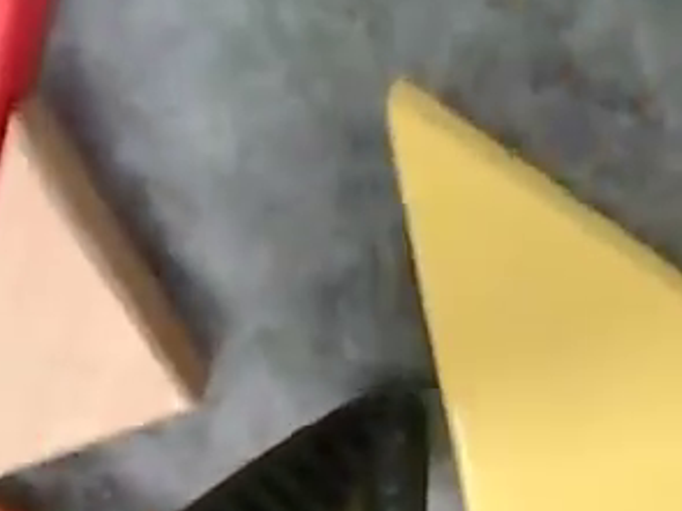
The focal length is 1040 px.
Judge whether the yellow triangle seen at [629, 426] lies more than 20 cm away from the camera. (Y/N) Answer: N.
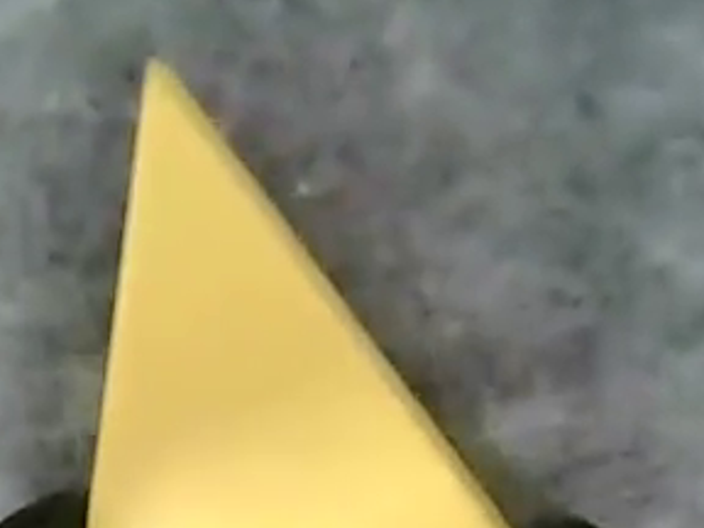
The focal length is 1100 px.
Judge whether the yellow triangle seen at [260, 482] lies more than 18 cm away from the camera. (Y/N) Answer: N.
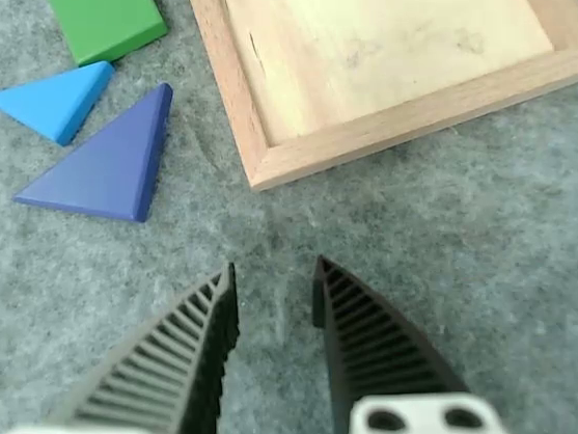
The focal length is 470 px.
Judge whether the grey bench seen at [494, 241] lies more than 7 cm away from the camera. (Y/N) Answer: Y.
